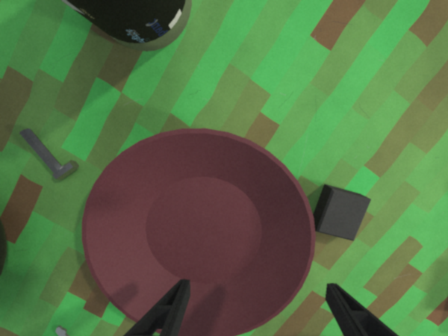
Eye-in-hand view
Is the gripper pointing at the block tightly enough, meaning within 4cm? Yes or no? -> no
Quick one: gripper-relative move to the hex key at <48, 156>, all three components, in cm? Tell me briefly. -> Move 14.6cm left, 6.0cm up and 5.9cm forward.
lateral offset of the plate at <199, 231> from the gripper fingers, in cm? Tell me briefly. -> 4.1cm left, roughly.
